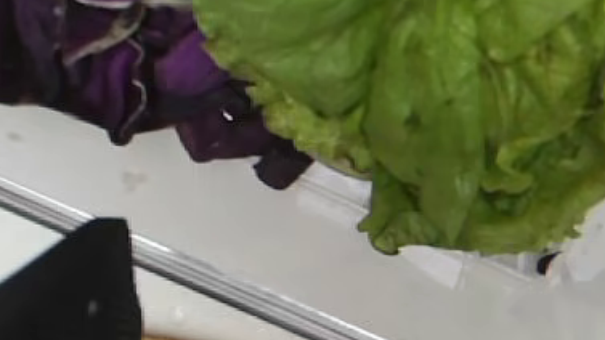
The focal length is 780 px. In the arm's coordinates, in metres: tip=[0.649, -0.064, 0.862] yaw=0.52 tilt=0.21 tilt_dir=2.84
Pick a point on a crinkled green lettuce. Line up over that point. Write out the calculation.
Crinkled green lettuce: pixel (467, 24)
Spot straight below the gripper: (432, 166)
Error right in the image ≈ 0.006 m
Error up in the image ≈ 0.031 m
Image right, in the arm's axes = (cos(yaw), sin(yaw)) = (cos(0.52), sin(0.52)) = (0.868, 0.497)
Image up, in the arm's axes = (-sin(yaw), cos(yaw)) = (-0.497, 0.868)
Move = error right * image right + error up * image up = 0.006 * (0.868, 0.497) + 0.031 * (-0.497, 0.868) = (-0.010, 0.030) m
Goal = tip + move = (0.649, -0.064) + (-0.010, 0.030) = (0.639, -0.034) m
Length of the move = sqrt((-0.010)^2 + 0.030^2) = 0.032 m
Lined up before the move (within 0.02 m)? 0.032 >= 0.02, so no
